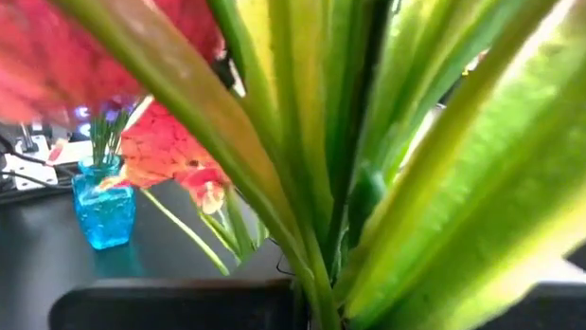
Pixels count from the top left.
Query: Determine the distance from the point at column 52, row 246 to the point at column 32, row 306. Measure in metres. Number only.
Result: 0.094
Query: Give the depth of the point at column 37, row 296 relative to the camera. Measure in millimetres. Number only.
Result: 346
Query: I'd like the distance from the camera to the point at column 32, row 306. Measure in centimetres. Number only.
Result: 33.6
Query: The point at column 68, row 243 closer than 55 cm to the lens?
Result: Yep.
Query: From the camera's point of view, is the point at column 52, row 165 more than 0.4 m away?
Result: Yep.
